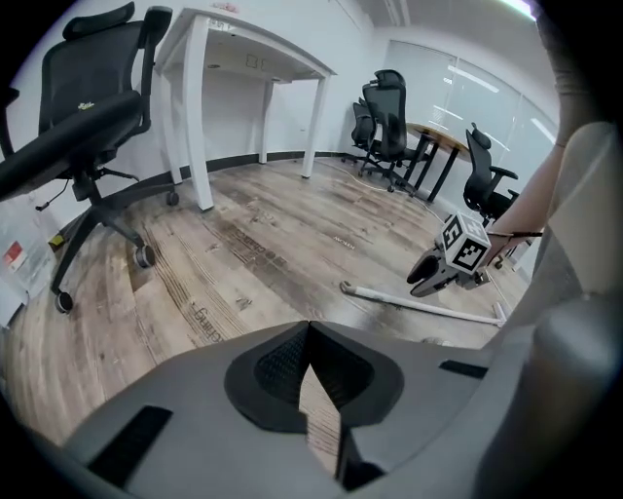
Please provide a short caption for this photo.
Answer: A wide-angle view of an office with a wooden-look floor, desks and black swivel chairs, seen from above a gripper.
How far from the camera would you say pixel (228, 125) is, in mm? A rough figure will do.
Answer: about 790 millimetres
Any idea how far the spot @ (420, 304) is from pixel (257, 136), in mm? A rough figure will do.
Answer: about 1542 millimetres
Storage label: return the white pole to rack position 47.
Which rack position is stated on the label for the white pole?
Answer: Rack position 47
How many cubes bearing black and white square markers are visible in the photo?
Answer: One cube
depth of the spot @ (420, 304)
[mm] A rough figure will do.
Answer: about 359 millimetres
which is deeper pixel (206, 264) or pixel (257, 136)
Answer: pixel (257, 136)
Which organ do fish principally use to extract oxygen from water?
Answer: Their gills
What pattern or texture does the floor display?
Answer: The floor has a wood-grain plank pattern with darker streaks and patches.
